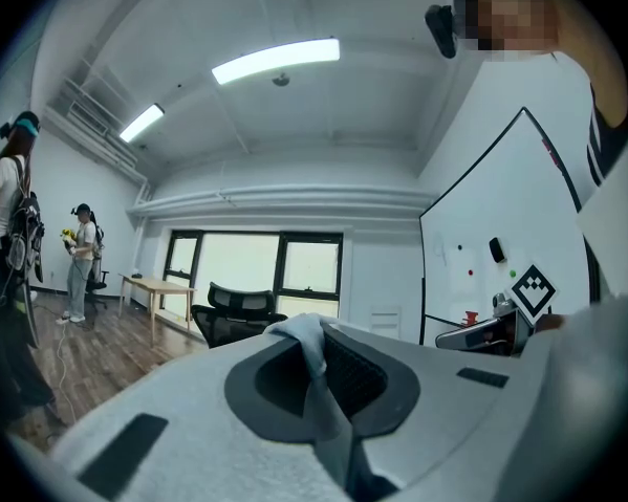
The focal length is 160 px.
- What's the length of the vector from the point at (283, 101) to the point at (291, 310)?
A: 2.91 m B: 5.47 m
- A: 2.91 m
- Straight-line distance, the point at (385, 326) to the point at (339, 276)?
A: 0.44 m B: 1.67 m C: 3.26 m D: 0.85 m
- D: 0.85 m
- I'd like to know the distance between the point at (394, 332) and the point at (419, 286).
A: 1.03 m B: 0.62 m
- B: 0.62 m
- Which of the point at (394, 332) or the point at (291, 310) is the shorter distance from the camera?
A: the point at (394, 332) B: the point at (291, 310)
- A: the point at (394, 332)
- Which of these two is further from the camera: the point at (419, 286), the point at (339, 276)?
A: the point at (419, 286) B: the point at (339, 276)
- B: the point at (339, 276)
- The point at (173, 319) nearer to the lens than the point at (385, 326)?
A: Yes B: No
- B: No
